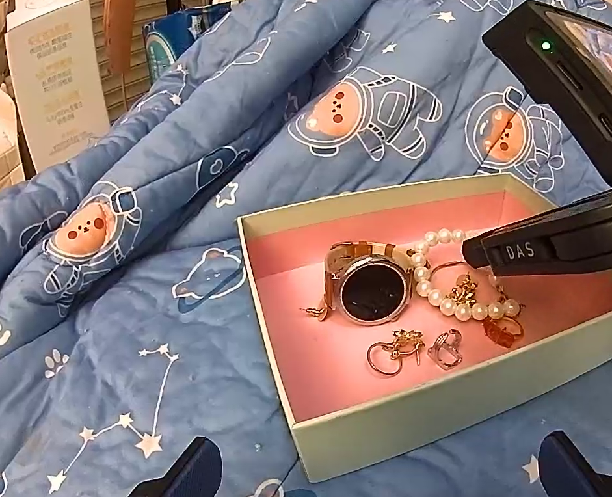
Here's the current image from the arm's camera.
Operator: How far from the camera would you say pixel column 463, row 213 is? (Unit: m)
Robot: about 0.28 metres
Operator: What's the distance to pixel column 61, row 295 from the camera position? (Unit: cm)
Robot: about 22 centimetres
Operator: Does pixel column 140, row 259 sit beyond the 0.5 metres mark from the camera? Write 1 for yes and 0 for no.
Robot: 0
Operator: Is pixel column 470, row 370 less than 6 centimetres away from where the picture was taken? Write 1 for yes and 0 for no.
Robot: 0
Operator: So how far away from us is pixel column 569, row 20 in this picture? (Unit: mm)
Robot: about 110 millimetres
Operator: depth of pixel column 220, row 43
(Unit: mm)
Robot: about 368 millimetres
